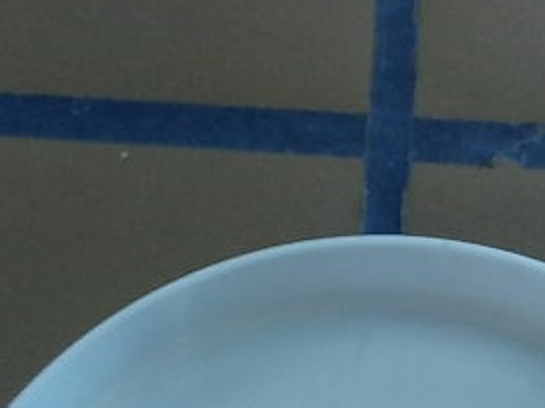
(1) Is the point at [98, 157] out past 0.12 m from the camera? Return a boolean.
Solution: true
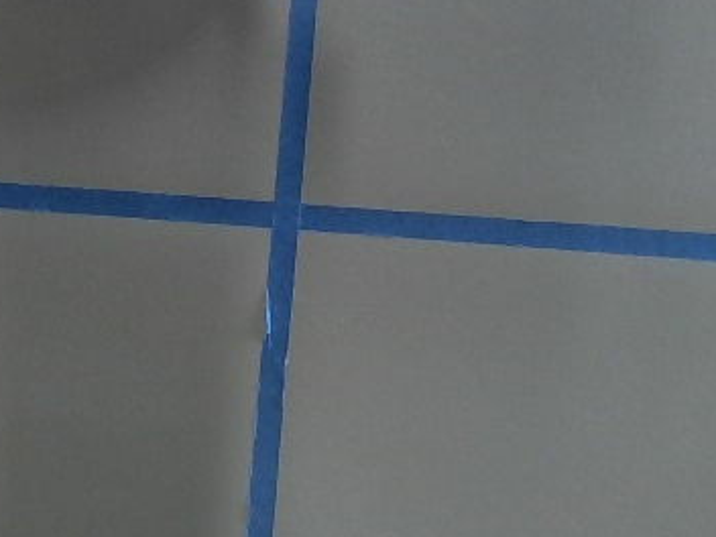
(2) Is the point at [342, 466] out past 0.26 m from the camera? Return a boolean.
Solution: true
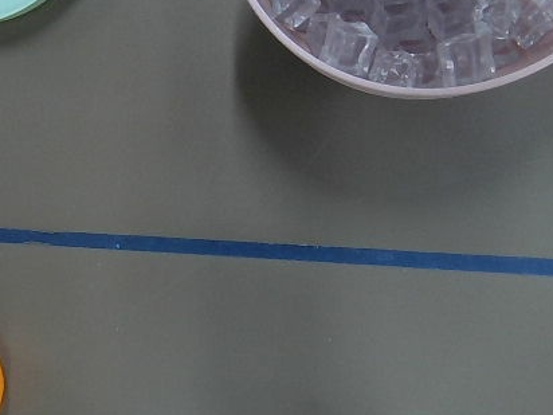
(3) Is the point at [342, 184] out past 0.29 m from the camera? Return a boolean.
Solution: true
